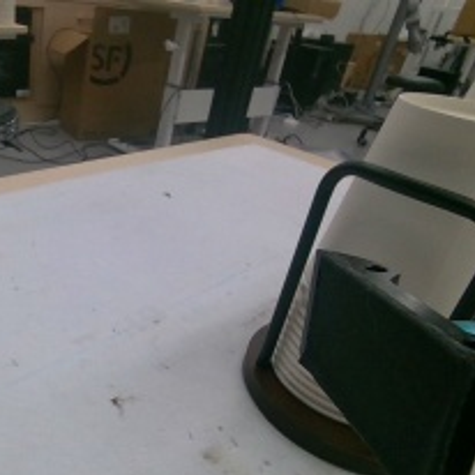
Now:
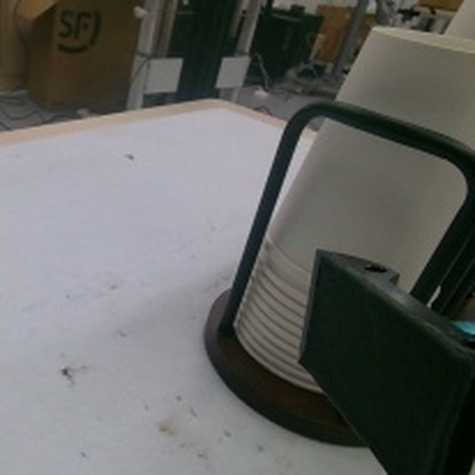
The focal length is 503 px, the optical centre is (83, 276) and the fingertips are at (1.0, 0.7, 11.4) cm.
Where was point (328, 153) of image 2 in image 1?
[359, 207]
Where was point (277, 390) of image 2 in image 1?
[314, 424]
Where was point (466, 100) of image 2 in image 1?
out of view
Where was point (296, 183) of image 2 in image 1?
[331, 228]
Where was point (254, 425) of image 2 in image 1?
[293, 456]
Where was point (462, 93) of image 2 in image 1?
out of view
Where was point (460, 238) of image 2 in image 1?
out of view
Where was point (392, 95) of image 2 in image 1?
[417, 158]
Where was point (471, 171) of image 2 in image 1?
out of view
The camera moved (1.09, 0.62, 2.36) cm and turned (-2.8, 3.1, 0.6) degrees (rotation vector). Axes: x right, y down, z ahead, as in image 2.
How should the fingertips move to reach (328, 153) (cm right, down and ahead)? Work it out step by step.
In image 1: (359, 207)
Lens distortion: small
Corrected for the turn = (359, 207) rotated by (2.8, -3.1, -0.6) degrees = (326, 181)
Shift in y = 181 − 153 = 28 px
Pixels from centre = 181 − 276 = -95 px
Depth = (focal length × move down − pixels from centre × move ahead) ÷ shift = (503 × 0.62 − (-95) × 2.36) ÷ 28 = (311.86 − (-224.2)) ÷ 28 = 536.06 ÷ 28 = 19.1 cm
Right of the camera = (x − centre x) × depth ÷ focal length = (328 − 83) × 19.1 ÷ 503 = 9.3 cm
Down from the camera = (y − centre y) × depth ÷ focal length = (153 − 276) × 19.1 ÷ 503 = -4.7 cm
Offset = (right, down, depth) − fingertips = (9.3, -4.7, 19.1) − (1.0, 0.7, 11.4) = (8.3, -5.4, 7.7) cm
Would the fingertips close on that exact spot? no
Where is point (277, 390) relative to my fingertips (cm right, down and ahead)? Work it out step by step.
In image 1: (314, 424)
Lens distortion: small
Corrected for the turn = (314, 424) rotated by (2.8, -3.1, -0.6) degrees = (280, 392)
Shift in x = 280 − 277 = 3 px, too small to triangulate
Depth by eye ≈ 22.0 cm
Right of the camera = (x − centre x) × depth ÷ focal length = (277 − 83) × 22.0 ÷ 503 = 8.5 cm
Down from the camera = (y − centre y) × depth ÷ focal length = (390 − 276) × 22.0 ÷ 503 = 5.0 cm
Offset = (right, down, depth) − fingertips = (8.5, 5.0, 22.0) − (1.0, 0.7, 11.4) = (7.5, 4.3, 10.6) cm
Would the fingertips close on that exact spot? no
